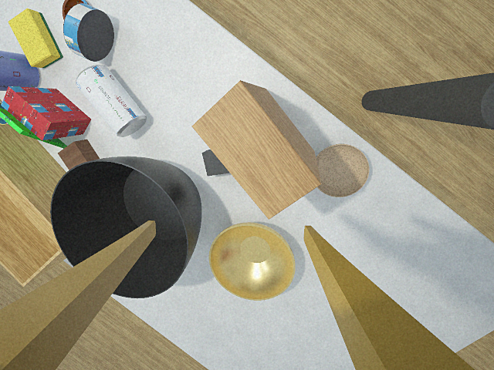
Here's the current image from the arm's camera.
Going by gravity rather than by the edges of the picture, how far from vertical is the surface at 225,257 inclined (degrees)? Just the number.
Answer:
51
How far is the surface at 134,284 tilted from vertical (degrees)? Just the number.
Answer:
6
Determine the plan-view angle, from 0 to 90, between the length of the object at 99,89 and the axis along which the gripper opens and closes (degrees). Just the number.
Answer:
50
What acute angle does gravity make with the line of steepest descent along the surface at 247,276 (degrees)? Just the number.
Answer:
53
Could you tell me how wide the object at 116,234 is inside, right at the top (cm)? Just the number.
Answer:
25.2
